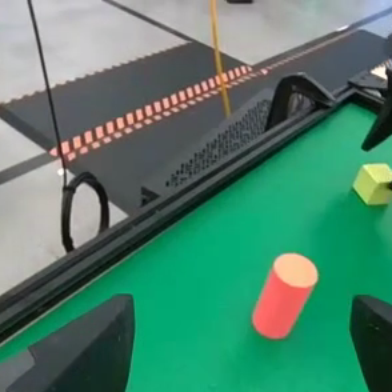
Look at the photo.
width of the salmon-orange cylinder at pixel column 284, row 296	2.8 cm
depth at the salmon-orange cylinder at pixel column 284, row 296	28.3 cm
